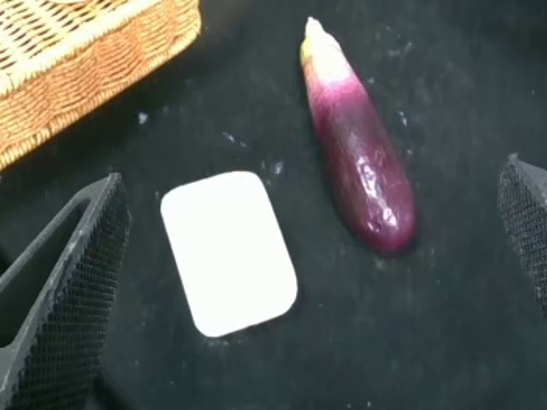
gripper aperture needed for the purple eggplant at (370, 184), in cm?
3.8 centimeters
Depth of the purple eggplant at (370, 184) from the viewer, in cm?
29.2 centimeters
